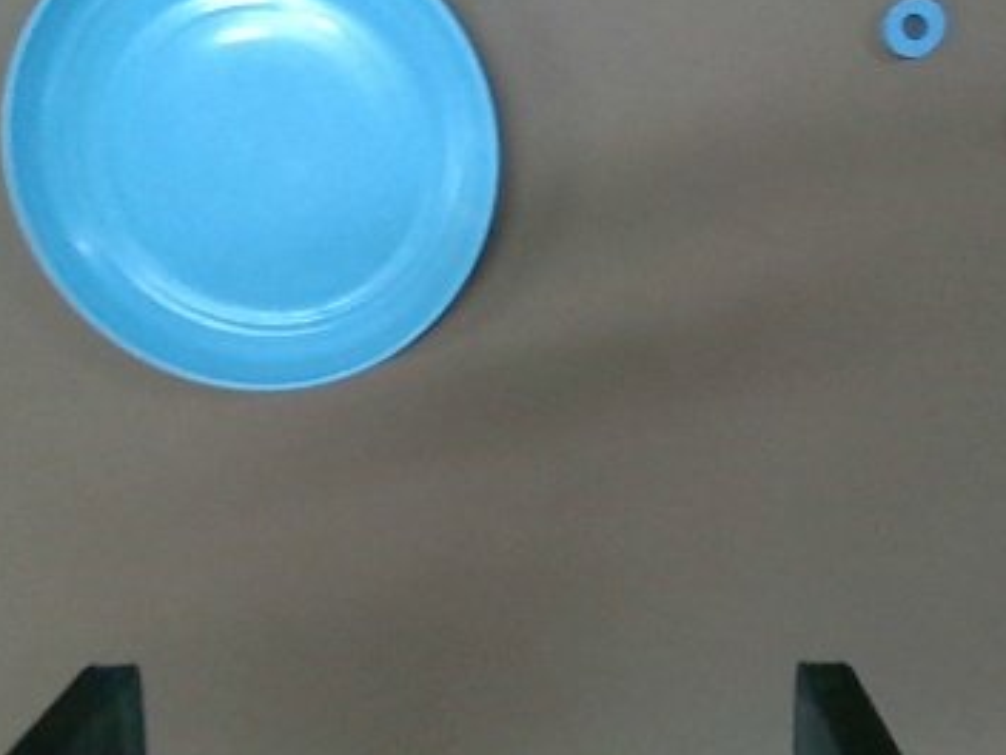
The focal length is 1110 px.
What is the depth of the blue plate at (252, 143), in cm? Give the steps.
True span ≈ 19.7 cm
Edges: (4, 145), (497, 145)
Span in pixels = 497 - 4 = 493 px
Distance from the camera = focal length × true span / span in pixels = 1110 × 19.7 / 493 = 44.4 cm
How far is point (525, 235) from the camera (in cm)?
47.6
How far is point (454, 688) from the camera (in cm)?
53.0
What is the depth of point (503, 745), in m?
0.539
